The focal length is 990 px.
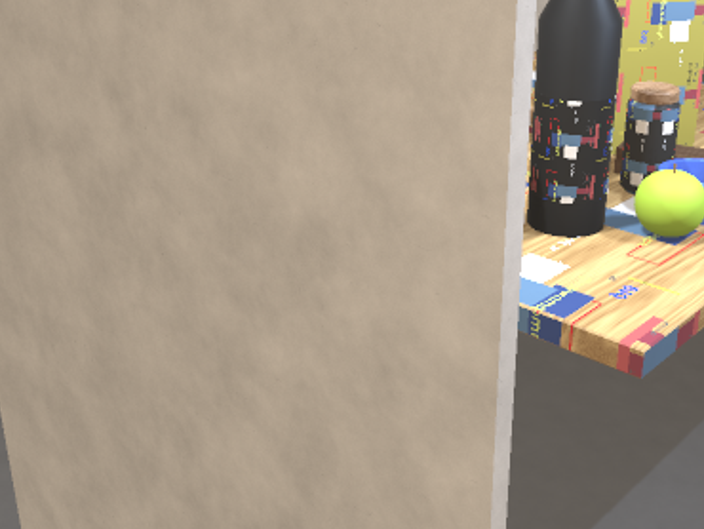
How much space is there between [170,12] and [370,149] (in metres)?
0.222

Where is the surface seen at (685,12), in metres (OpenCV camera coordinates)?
(0.437, -0.330, 1.257)

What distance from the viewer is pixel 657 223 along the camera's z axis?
1047 mm

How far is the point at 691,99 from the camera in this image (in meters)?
1.311

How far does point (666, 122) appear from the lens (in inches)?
44.88

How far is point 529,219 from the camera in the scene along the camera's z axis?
3.628ft

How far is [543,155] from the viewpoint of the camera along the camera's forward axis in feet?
3.464

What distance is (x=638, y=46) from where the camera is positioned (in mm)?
1268

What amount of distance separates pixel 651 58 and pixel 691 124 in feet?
0.387

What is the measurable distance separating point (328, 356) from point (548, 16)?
17.92 inches

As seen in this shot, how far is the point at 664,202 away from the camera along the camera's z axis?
1034mm

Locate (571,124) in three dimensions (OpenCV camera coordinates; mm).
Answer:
(231, -147, 1023)

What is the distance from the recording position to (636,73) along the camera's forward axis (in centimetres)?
128.3
